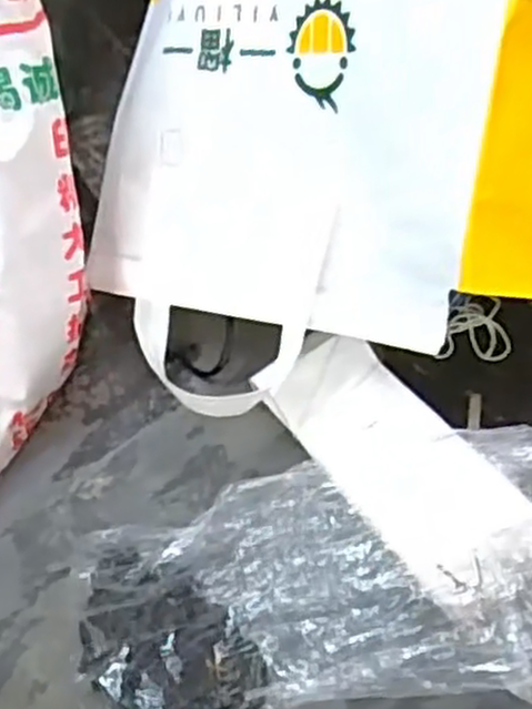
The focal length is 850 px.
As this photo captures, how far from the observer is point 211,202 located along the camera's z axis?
0.55 m

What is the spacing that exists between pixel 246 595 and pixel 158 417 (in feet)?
0.62

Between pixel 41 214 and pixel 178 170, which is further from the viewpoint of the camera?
pixel 178 170

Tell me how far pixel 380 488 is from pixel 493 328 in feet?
0.52

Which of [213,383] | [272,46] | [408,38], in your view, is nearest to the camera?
[408,38]

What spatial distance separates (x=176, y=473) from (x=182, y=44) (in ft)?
0.88

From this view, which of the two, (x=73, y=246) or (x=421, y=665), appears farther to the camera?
(x=73, y=246)

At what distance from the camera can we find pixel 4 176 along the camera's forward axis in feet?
1.53

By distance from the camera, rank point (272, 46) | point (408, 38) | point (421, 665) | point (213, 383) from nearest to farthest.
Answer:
point (421, 665), point (408, 38), point (272, 46), point (213, 383)

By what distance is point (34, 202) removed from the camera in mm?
482

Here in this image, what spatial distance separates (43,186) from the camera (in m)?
0.48

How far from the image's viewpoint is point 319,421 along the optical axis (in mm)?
539

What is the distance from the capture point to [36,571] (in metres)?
0.51

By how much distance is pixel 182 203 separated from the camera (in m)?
0.56

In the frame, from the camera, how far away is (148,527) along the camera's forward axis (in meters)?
0.52

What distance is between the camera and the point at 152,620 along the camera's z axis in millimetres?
433

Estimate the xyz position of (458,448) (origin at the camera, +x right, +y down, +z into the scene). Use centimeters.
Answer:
(11.3, 5.7, 50.2)

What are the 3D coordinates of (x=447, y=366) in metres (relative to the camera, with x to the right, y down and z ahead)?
(0.121, 0.010, 0.582)

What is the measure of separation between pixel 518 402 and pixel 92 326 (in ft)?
0.97

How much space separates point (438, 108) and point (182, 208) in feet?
0.57

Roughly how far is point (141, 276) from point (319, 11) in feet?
0.62

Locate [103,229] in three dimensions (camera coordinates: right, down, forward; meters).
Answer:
(-0.116, -0.087, 0.617)

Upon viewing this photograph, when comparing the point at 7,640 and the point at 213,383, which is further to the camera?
the point at 213,383
